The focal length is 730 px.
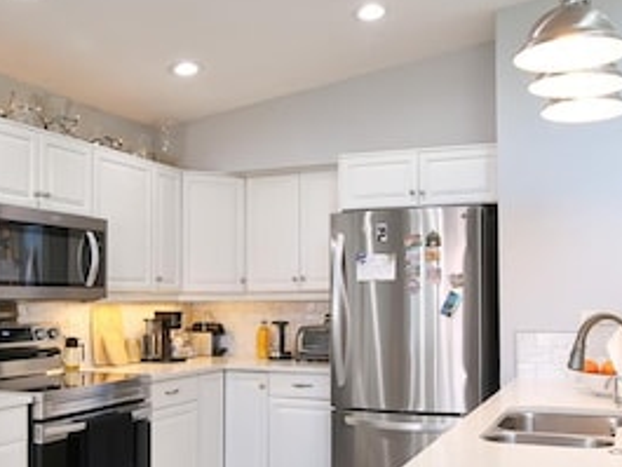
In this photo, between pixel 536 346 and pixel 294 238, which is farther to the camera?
pixel 294 238

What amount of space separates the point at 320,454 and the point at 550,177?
198 centimetres

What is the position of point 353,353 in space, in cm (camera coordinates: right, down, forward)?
(23, 65, 387)

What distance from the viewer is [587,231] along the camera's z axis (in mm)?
3538

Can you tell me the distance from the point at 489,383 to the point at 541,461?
1866 mm

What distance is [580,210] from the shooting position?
3.56 metres

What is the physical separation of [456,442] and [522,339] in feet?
5.65

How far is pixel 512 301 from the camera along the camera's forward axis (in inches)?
142

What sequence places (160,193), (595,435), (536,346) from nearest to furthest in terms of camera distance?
1. (595,435)
2. (536,346)
3. (160,193)

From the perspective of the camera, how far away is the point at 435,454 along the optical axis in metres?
1.84

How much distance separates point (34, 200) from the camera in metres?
3.45

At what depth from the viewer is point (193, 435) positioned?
408 cm

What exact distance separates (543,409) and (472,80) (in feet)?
7.60

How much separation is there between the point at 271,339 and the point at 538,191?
6.57ft

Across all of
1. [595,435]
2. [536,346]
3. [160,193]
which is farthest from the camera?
[160,193]

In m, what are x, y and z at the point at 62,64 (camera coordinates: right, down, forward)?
(-1.24, -0.83, 3.77)

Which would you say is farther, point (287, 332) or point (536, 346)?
point (287, 332)

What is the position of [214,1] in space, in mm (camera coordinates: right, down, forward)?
(-421, -1016, 3350)

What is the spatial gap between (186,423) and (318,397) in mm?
756

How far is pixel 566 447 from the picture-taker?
199cm

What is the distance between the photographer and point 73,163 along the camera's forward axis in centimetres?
372

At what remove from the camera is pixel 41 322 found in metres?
3.81

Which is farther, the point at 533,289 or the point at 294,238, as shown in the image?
the point at 294,238
